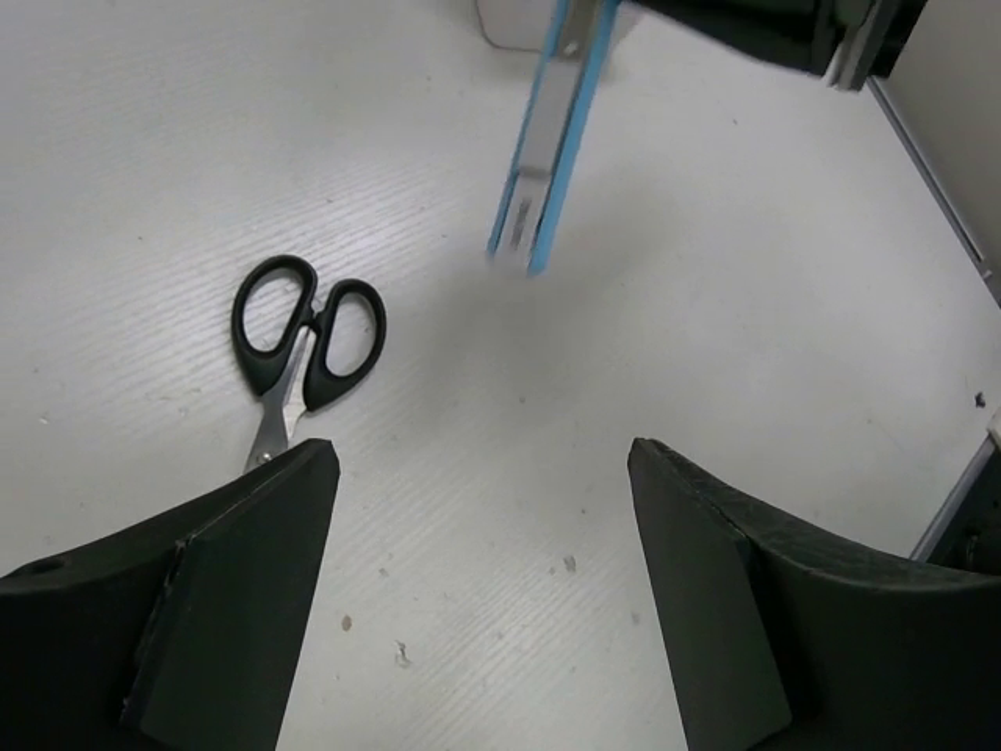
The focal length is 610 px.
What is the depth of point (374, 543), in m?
0.26
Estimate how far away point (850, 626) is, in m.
0.06
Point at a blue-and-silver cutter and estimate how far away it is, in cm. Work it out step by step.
Pixel: (574, 50)
Opposite edges: (522, 123), (580, 139)
Apparent span = √((580 - 522)² + (139 - 123)²) = 60 px
Real span ≈ 1.8 cm
Distance = focal length · real span / apparent span = 610 · 1.8 / 60 = 18.3 cm
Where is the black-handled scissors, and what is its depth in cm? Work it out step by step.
Pixel: (269, 371)
Opposite edges: (239, 365), (381, 351)
Apparent span = √((381 - 239)² + (365 - 351)²) = 143 px
Real span ≈ 5.9 cm
Distance = focal length · real span / apparent span = 610 · 5.9 / 143 = 25.2 cm
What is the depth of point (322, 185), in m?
0.28
